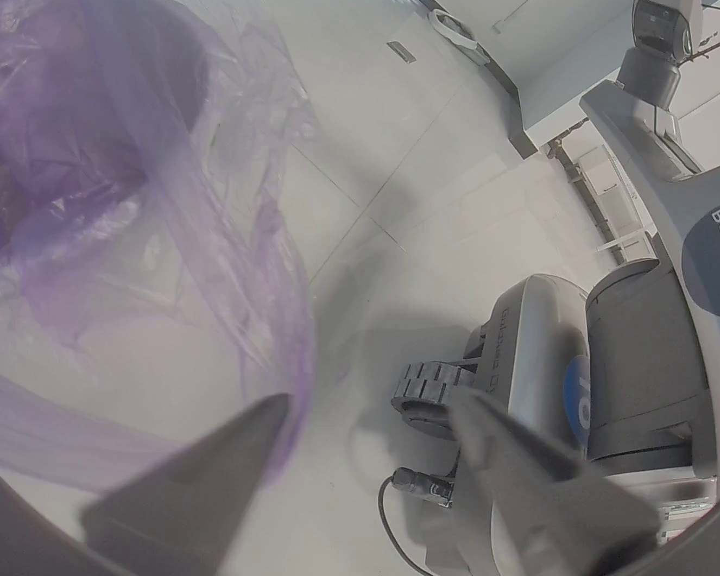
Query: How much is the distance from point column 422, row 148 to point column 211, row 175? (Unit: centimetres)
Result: It's about 54.6 cm.
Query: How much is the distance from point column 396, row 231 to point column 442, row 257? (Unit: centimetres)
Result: It's about 12.5 cm.
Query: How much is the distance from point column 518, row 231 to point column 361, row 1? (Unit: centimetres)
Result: It's about 120.1 cm.
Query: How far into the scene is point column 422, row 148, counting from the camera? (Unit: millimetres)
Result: Depth: 676 mm.
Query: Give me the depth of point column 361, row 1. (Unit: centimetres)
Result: Approximately 86.1 cm.
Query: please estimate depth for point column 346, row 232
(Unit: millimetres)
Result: Approximately 456 mm.
